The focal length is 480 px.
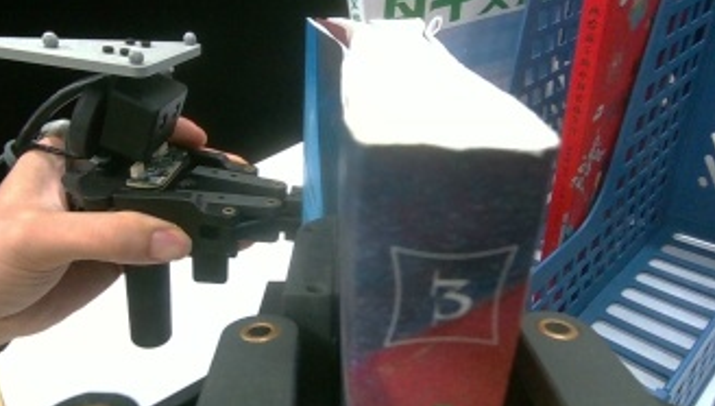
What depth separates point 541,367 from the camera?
6.4 cm

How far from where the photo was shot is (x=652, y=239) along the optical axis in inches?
16.34

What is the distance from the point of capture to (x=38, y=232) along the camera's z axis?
192 mm

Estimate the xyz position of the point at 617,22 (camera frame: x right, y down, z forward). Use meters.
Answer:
(0.126, -0.087, 0.236)

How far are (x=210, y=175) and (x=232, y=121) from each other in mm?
1187

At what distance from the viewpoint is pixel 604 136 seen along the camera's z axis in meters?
0.282

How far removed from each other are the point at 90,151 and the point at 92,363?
9.75 inches

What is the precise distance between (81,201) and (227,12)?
1.172 metres

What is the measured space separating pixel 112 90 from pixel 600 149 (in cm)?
26.4

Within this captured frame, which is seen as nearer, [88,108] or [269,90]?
[88,108]

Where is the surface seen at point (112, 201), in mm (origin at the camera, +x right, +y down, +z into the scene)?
(-106, 0, 201)

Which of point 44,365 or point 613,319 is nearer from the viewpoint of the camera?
point 613,319

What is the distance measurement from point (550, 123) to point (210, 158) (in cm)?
28.7

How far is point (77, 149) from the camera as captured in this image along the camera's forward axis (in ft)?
0.672

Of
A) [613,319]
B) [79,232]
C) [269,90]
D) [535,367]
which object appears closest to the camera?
[535,367]

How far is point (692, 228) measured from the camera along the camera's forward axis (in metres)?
0.411

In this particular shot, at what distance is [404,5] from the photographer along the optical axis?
34.2cm

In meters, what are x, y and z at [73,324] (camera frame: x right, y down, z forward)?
(-0.261, 0.111, 0.419)

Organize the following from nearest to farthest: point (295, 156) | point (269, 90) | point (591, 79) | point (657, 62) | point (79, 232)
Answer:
1. point (79, 232)
2. point (591, 79)
3. point (657, 62)
4. point (295, 156)
5. point (269, 90)

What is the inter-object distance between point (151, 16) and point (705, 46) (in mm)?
1140

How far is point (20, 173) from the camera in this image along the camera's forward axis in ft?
0.700

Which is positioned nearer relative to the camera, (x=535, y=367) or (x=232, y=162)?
(x=535, y=367)

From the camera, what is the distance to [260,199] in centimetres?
22.8
